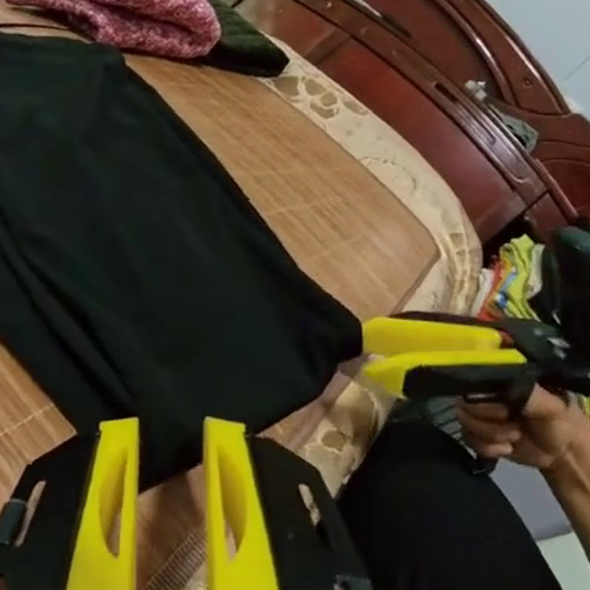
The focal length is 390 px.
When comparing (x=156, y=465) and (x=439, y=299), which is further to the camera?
(x=439, y=299)

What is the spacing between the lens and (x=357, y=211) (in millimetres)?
828

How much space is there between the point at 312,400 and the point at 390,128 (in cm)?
115.4

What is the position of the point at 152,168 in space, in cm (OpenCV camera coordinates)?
(-15.1, -15.2, 43.2)

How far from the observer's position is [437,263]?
0.998 meters

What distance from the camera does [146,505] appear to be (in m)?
0.192

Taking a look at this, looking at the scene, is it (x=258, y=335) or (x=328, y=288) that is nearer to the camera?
(x=258, y=335)

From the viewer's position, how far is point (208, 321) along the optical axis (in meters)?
0.328

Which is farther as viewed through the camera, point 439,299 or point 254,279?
point 439,299

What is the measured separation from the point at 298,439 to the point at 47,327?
0.733 feet

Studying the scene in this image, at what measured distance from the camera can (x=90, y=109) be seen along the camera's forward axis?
43.2cm

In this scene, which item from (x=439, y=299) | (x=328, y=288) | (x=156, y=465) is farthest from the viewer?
(x=439, y=299)

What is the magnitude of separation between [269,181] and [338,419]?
40.9 cm

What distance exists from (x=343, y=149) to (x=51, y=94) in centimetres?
87.0

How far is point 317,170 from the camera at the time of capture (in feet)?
2.813

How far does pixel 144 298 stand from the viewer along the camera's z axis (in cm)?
30.0

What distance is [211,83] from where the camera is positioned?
2.928 feet

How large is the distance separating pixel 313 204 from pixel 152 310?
1.494 ft

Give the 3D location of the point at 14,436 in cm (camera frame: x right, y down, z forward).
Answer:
(-16.2, 7.4, 17.5)

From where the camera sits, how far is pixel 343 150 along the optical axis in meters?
1.146

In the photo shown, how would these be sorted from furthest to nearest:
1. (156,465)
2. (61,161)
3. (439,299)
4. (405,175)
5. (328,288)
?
1. (405,175)
2. (439,299)
3. (328,288)
4. (61,161)
5. (156,465)

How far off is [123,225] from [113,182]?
2.58 inches

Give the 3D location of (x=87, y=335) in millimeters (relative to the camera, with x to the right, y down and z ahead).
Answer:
(-141, 22, 244)
